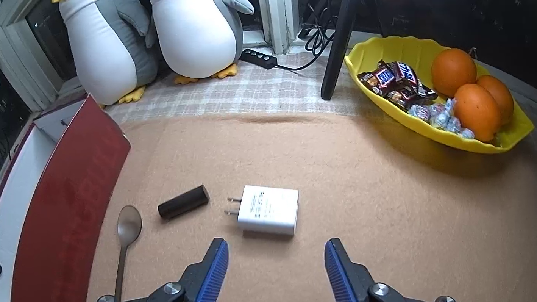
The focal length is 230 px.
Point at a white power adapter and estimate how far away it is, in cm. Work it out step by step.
Position in the image: (267, 210)
Edge pixels: (239, 207), (297, 212)
Span in the image = √((297 - 239)² + (212 - 207)²) = 58 px
Real span ≈ 4.8 cm
Depth = focal length × real span / span in the image = 230 × 4.8 / 58 = 19.0 cm
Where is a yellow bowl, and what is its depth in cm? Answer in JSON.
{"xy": [416, 52], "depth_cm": 27.1}
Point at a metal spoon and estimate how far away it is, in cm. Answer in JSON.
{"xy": [130, 220], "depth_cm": 21.2}
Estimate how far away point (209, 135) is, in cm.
26.7
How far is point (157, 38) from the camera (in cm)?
29.4
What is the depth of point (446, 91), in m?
0.24
